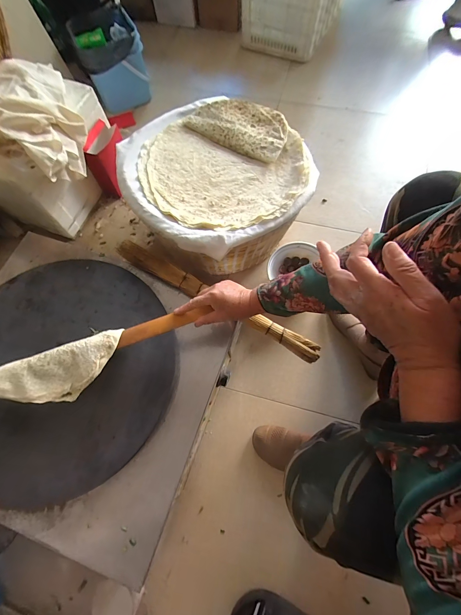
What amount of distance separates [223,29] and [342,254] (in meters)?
1.804

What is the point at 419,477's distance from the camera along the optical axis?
238 mm

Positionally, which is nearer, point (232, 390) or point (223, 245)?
point (223, 245)

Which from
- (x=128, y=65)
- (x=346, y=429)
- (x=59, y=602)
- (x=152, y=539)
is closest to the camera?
(x=346, y=429)

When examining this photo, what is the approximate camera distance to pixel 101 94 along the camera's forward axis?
1.201 metres

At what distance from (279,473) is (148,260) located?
630mm

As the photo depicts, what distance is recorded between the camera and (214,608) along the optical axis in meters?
0.623

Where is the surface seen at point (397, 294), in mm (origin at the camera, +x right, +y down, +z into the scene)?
(158, -12, 261)

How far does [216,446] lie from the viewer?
721mm

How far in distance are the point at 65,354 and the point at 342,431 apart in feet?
1.601

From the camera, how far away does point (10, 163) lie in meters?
0.717

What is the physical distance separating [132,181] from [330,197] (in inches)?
27.18

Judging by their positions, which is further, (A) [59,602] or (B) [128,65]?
(B) [128,65]

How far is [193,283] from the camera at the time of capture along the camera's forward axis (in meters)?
0.676

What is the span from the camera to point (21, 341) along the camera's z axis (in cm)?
61.9

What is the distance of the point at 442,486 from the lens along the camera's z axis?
0.746 ft

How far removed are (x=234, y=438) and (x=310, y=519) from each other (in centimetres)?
47.7

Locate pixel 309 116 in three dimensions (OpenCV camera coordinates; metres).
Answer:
(0.338, -0.814, 1.181)

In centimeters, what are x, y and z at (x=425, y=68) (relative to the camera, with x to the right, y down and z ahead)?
(97.0, -118.9, 137.9)

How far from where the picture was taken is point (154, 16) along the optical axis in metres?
1.680

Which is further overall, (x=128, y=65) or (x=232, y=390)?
(x=128, y=65)

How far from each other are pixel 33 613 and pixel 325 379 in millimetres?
853

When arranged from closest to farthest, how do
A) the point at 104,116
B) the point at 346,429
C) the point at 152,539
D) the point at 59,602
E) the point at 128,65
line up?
the point at 346,429
the point at 152,539
the point at 59,602
the point at 104,116
the point at 128,65
